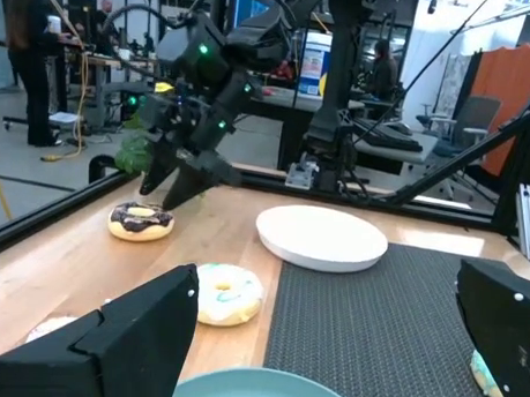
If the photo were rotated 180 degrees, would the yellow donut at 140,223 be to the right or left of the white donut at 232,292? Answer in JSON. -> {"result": "right"}
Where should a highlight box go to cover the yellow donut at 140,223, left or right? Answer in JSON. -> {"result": "left"}
